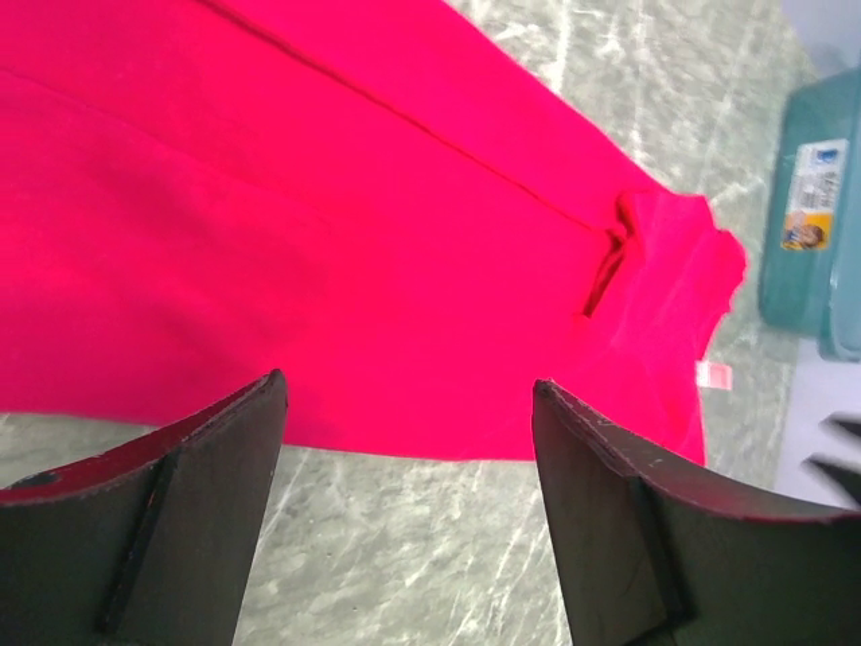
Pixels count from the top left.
side shift to align with the red cloth at (332, 194) (centimeters) ... left: 4.6
fingers to the red cloth at (332, 194) forward along the gripper's pointing direction (centimeters) ... 14.5
